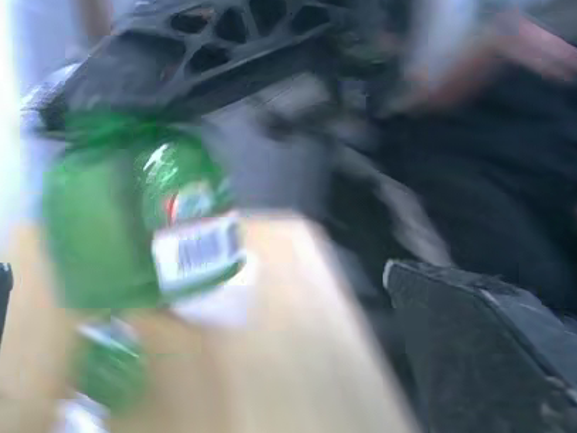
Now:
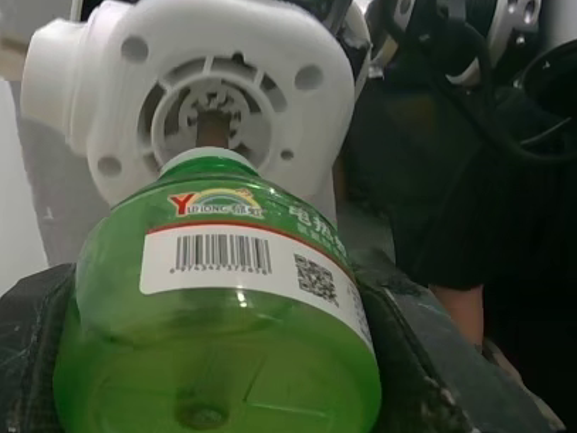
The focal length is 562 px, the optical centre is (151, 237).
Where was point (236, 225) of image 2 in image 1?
moved
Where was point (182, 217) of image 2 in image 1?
moved
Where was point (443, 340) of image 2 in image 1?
on the gripper
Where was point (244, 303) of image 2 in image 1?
moved
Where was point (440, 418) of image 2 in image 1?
on the gripper
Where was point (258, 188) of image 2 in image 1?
moved
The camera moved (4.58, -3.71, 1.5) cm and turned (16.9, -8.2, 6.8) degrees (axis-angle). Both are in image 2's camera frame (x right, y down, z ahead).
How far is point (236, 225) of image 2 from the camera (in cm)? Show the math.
Same point in image 1: it moved, so can't triangulate
Depth ≈ 7.1 cm
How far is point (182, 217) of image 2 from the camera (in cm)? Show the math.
Same point in image 1: it moved, so can't triangulate
Depth ≈ 7.3 cm
